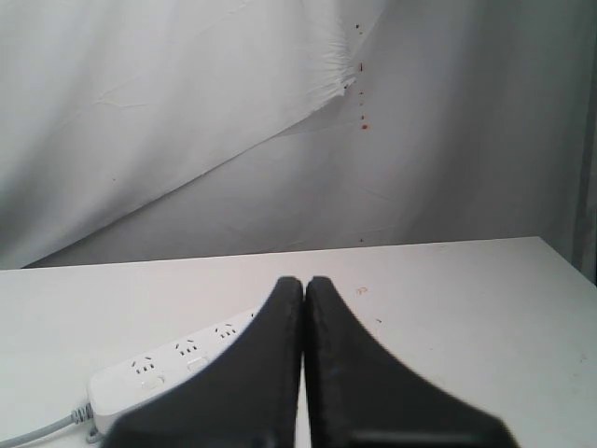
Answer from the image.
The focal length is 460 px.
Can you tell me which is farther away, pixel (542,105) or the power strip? pixel (542,105)
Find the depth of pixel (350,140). 918 millimetres
